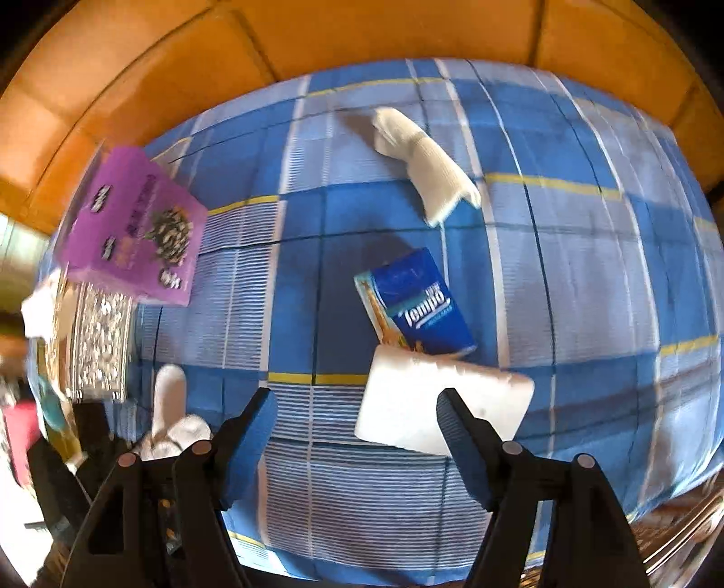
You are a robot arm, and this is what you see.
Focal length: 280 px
- depth at the spot at pixel (x=124, y=374) (cm): 20
- the spot at pixel (x=293, y=136) depth (from camera) (cm): 24
- the tissue pack located at (x=416, y=303) observed depth (cm): 16
